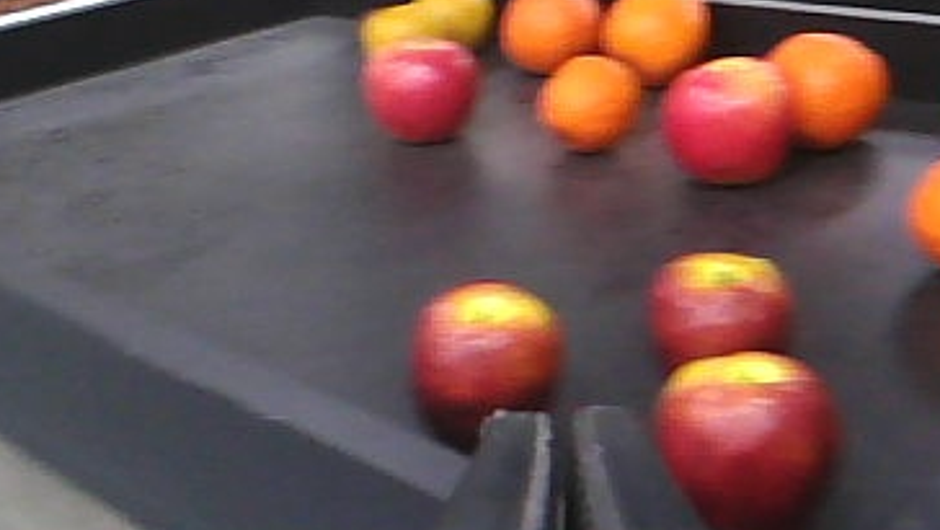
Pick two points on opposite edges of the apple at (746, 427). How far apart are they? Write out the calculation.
Real span ≈ 7.6 cm
Edges: (698, 360), (809, 516)
Span in pixels = √((809 − 698)² + (516 − 360)²) = 191 px
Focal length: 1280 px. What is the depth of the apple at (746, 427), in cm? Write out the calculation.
Distance = focal length × real span / span in pixels = 1280 × 7.6 / 191 = 50.9 cm
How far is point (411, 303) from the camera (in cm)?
79.8
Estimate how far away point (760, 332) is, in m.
0.61
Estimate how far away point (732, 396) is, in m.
0.52
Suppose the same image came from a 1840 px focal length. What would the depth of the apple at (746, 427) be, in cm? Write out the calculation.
Distance = focal length × real span / span in pixels = 1840 × 7.6 / 191 = 73.2 cm
